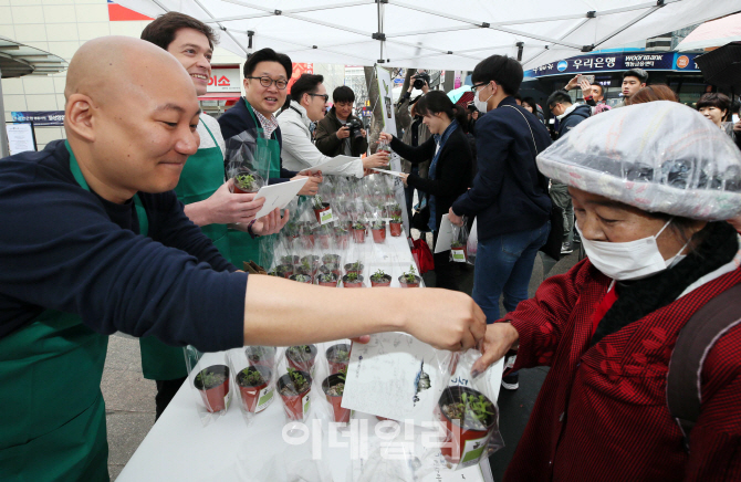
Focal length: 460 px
Between the white paper in hand near (396, 377) and point (133, 69), which is at greater depth?
the white paper in hand near (396, 377)
how far away is the white face mask near (629, 257) from the camera in this shot
Answer in centimeters.
approx. 60.8 centimeters
What's the depth to the clear plastic bag near (469, 416)? Answer in centimeters.
approx. 58.2 centimeters
How far is the red plastic flower pot near (463, 429) from where the picture was taken? Answer in centimeters.
approx. 56.7 centimeters
Measure the straight-line distance from the clear plastic bag near (469, 416) to the white face mask near (629, 257). Answer in centimeters.
approx. 29.6 centimeters
need distance the white paper in hand near (396, 377) to the red plastic flower pot near (463, 429)
Answer in centimeters.
approx. 10.3 centimeters
Length of the straight line joining point (98, 138) and point (721, 174)? Answer in centimeters.
approx. 71.6 centimeters
